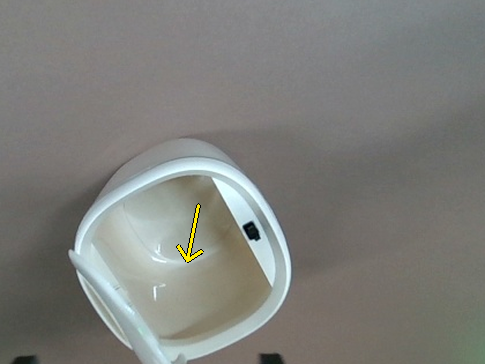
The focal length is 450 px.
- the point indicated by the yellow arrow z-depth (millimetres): 409
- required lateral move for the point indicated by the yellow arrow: right
